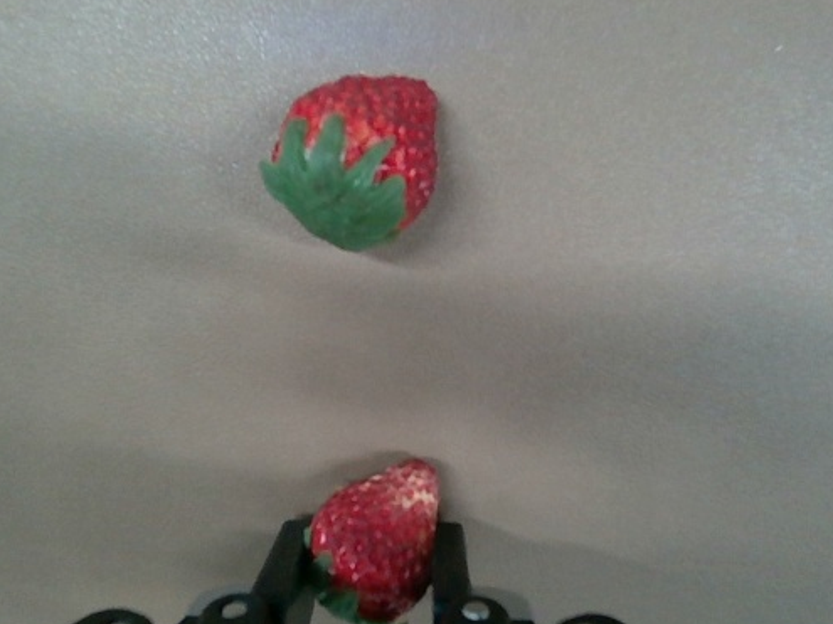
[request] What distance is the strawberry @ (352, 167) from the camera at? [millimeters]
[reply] The distance between the lens and the strawberry @ (352, 167) is 113 mm.
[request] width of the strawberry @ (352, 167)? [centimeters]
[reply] Width-wise, the strawberry @ (352, 167) comes in at 3 cm.
